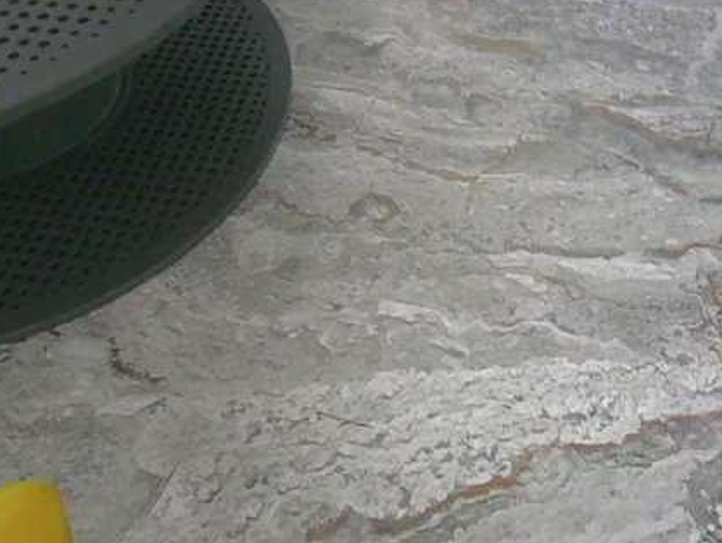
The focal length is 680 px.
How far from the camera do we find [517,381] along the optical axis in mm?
167

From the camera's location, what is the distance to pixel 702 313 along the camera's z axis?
0.176 m

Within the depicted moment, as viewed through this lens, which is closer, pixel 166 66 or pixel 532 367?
pixel 532 367

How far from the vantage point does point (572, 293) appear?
0.596ft

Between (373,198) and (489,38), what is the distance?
0.090 m

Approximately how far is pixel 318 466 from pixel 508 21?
0.600 feet

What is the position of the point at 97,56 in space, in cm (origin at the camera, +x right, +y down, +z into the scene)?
(-5.4, -4.4, 14.0)

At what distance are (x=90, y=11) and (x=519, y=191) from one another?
125 millimetres

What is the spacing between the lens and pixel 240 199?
0.204 m

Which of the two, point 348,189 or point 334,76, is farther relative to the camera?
point 334,76

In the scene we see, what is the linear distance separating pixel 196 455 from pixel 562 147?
14.3cm

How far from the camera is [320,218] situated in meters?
0.200

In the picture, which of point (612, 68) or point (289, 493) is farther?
point (612, 68)

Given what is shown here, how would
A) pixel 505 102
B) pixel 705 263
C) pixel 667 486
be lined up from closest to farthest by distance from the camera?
pixel 667 486 < pixel 705 263 < pixel 505 102

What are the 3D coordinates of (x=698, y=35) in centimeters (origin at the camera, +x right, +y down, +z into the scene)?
(12.8, -9.0, 24.6)

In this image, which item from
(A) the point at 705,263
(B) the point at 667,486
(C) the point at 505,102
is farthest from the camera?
(C) the point at 505,102

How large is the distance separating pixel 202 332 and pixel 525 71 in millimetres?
144

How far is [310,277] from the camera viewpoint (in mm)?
188

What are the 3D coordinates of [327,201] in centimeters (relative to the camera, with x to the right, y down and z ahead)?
(-1.0, -2.1, 20.4)

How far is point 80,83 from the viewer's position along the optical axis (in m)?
0.138

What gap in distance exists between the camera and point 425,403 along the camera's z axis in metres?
0.165

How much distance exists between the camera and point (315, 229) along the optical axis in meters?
0.198
